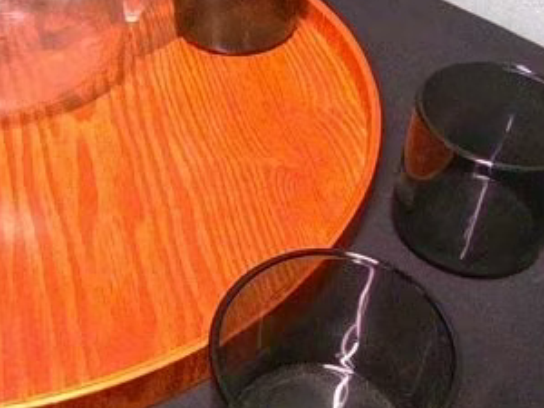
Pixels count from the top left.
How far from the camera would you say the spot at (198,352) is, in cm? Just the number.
22.6
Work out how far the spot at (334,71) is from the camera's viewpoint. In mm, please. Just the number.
367
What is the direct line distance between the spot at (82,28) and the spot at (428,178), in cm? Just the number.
16.7
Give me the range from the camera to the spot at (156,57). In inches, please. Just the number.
14.6
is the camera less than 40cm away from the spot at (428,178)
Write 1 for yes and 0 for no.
1
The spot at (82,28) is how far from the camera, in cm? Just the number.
31.9
